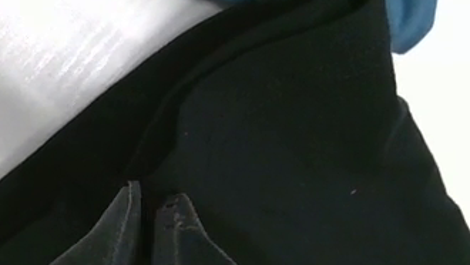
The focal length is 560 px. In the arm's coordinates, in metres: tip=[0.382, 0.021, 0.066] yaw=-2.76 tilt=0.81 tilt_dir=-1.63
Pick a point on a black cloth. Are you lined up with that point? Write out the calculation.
Black cloth: at (269, 116)
Where the gripper would land, going straight down: (119, 179)
Error right in the image ≈ 0.052 m
Error up in the image ≈ 0.019 m
Image right, in the arm's axes = (cos(yaw), sin(yaw)) = (cos(-2.76), sin(-2.76)) = (-0.928, -0.372)
Image up, in the arm's axes = (-sin(yaw), cos(yaw)) = (0.372, -0.928)
Move = error right × image right + error up × image up = 0.052 × (-0.928, -0.372) + 0.019 × (0.372, -0.928) = (-0.041, -0.037) m
New position = tip + move = (0.382, 0.021) + (-0.041, -0.037) = (0.341, -0.016) m
Distance to move = √((-0.041)² + (-0.037)²) = 0.055 m
Lined up (within 0.02 m)? 0.055 ≥ 0.02, so no
